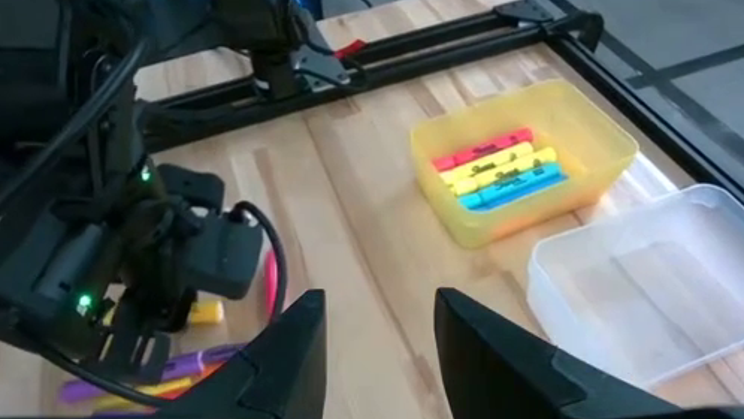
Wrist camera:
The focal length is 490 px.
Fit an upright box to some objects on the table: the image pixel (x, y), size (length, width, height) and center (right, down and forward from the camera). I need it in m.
yellow plastic container: [593, 150], [0.195, 0.143, 0.059], [0.139, -0.048, 0.506] m

